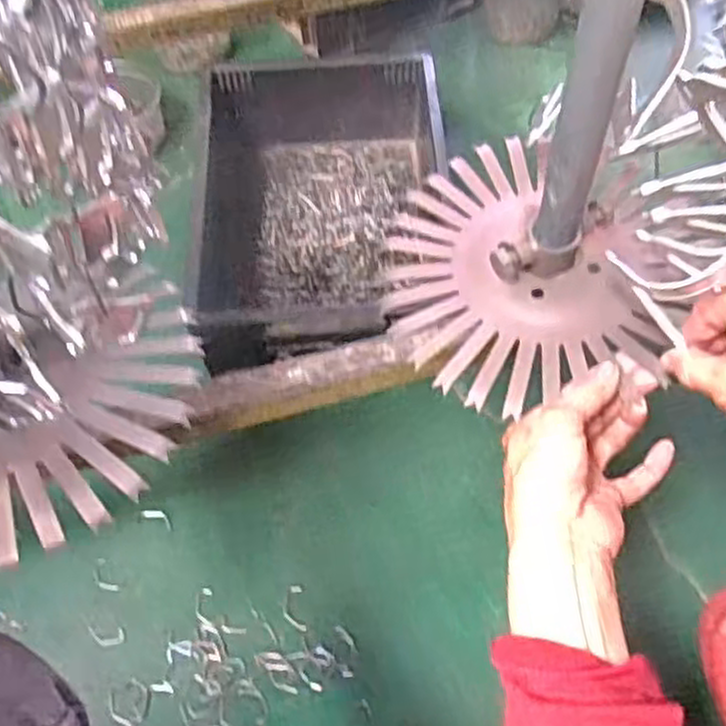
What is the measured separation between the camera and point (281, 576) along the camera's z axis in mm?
659

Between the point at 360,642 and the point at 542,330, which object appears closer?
the point at 542,330

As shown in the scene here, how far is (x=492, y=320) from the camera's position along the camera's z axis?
0.47 metres

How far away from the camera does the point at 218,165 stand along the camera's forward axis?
2.674 ft

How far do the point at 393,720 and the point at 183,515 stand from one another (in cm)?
24.6

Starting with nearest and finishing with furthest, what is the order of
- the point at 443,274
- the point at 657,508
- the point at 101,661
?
the point at 443,274
the point at 101,661
the point at 657,508

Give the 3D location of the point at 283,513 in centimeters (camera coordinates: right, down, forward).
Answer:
(-7.0, 13.3, 68.8)

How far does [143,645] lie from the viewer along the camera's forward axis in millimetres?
633

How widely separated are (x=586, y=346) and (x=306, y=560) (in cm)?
33.2

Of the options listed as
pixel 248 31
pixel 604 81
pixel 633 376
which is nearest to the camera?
pixel 604 81

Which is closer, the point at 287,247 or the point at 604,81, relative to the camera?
the point at 604,81

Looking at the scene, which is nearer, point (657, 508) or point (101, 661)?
point (101, 661)

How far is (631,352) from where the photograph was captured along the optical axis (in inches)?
17.42

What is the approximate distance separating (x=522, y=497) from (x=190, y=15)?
663mm

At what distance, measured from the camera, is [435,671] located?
2.002 ft

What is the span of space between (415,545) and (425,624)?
6.7cm

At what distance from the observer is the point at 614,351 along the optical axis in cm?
44.7

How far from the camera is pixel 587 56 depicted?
0.34 meters

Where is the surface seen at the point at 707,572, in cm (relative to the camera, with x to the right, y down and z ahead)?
(30.7, 18.7, 69.2)

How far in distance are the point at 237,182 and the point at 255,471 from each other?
1.083 feet

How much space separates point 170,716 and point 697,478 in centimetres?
49.8

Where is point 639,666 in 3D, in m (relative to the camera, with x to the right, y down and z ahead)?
(0.122, 0.134, 0.343)

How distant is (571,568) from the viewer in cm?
37.0
